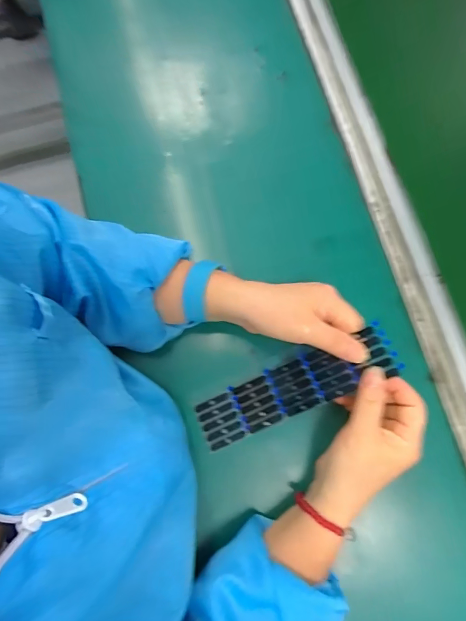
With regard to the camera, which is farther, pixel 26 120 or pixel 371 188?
pixel 26 120

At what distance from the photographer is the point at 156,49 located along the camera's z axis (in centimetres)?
104.2

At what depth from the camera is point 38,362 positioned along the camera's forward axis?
0.890ft

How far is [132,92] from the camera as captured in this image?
3.844ft

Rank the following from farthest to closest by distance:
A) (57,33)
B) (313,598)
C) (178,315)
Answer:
(57,33), (178,315), (313,598)

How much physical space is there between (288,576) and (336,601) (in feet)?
0.122

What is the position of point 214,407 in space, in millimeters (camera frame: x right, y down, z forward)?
(-18, 95, 402)

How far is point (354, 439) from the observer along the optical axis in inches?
12.90

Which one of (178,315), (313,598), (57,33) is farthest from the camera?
(57,33)

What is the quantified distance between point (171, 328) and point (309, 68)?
0.780 m

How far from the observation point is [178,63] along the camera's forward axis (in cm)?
105.2

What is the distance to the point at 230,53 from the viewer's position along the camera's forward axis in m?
0.924

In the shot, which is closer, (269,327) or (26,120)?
(269,327)

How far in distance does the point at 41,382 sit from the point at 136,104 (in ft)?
3.777

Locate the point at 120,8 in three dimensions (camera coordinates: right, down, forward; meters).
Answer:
(-0.267, -0.715, 0.979)

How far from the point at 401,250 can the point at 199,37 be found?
0.795 m

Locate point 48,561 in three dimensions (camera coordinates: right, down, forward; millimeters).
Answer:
(-94, 128, 210)

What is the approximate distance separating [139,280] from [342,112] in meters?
0.308

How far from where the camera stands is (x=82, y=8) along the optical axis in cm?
100.8

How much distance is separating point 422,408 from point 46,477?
280mm

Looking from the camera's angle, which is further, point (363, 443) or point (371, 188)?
point (371, 188)

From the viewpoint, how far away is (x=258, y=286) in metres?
0.361

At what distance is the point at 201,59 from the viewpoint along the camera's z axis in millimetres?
984
